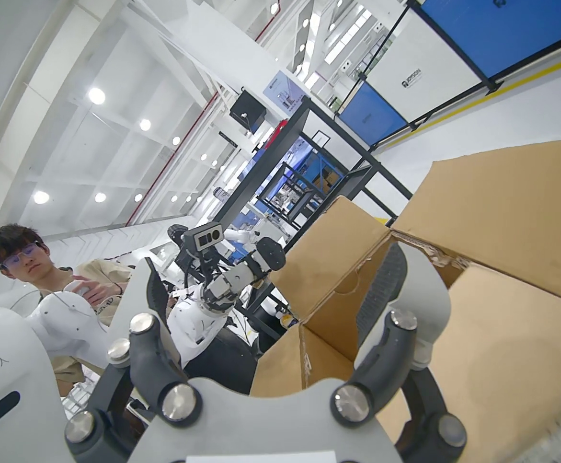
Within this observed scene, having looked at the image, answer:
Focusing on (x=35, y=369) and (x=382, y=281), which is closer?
(x=382, y=281)

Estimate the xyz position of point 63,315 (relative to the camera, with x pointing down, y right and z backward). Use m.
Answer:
(0.186, -0.475, -0.476)

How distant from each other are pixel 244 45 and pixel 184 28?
102.7 cm

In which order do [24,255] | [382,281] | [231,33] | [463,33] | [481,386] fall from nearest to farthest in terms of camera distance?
[382,281]
[481,386]
[24,255]
[463,33]
[231,33]

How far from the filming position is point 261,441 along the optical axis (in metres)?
0.051

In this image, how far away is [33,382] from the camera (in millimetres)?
318

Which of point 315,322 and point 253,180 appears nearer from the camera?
point 315,322

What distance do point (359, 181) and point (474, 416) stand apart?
79.5 centimetres

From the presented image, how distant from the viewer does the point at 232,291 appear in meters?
0.369

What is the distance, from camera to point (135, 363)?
67 mm

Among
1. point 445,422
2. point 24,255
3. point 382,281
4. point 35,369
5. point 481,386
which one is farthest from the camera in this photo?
point 24,255

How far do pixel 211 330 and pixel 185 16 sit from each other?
4699 mm

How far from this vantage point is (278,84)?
3326mm

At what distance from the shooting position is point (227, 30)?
3.292m

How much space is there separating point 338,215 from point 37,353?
1.858ft

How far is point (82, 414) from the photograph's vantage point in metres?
0.060

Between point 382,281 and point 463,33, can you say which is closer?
point 382,281

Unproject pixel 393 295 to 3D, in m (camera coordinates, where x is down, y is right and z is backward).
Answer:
(0.023, 0.039, -0.081)

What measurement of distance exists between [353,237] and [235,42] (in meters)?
4.100

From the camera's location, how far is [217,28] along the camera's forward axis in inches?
130.41

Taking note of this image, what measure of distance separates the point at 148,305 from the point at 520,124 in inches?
89.07

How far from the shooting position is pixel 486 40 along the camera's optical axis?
5.881ft

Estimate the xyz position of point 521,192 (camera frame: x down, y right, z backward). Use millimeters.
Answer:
(-33, 206, -188)
